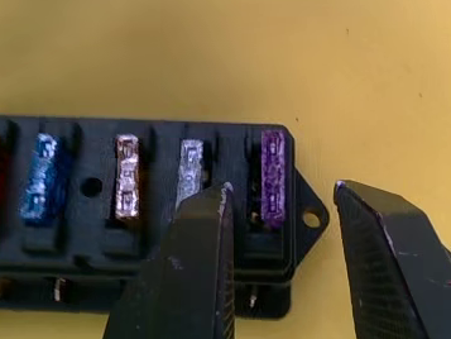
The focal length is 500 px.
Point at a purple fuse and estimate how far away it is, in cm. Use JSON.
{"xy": [273, 142], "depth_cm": 11.5}
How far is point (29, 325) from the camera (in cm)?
12.6
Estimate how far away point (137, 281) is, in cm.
6.7
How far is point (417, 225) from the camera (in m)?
0.074
